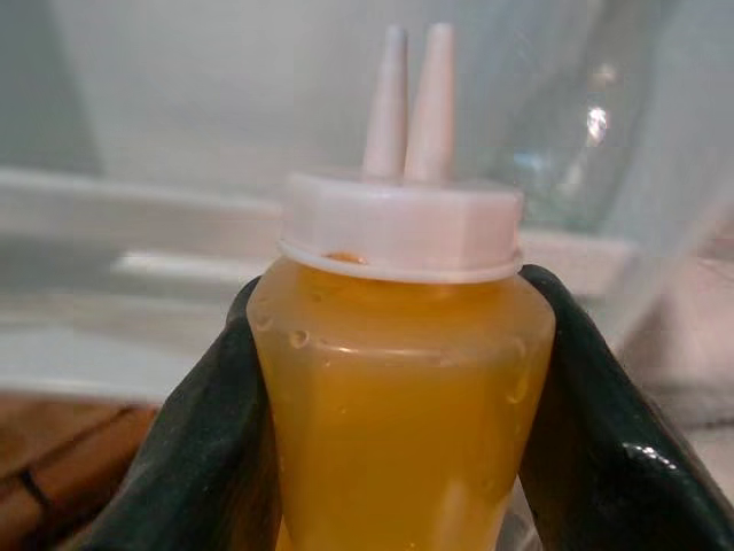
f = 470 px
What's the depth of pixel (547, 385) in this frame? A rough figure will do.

Looks like 7 centimeters.

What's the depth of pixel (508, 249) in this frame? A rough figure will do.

Looks like 6 centimeters.

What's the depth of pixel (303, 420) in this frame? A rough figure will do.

Looks like 6 centimeters.

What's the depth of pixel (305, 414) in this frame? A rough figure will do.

Looks like 6 centimeters.

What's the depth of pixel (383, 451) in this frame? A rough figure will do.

Looks like 6 centimeters.

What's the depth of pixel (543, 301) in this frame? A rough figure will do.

Looks like 7 centimeters.

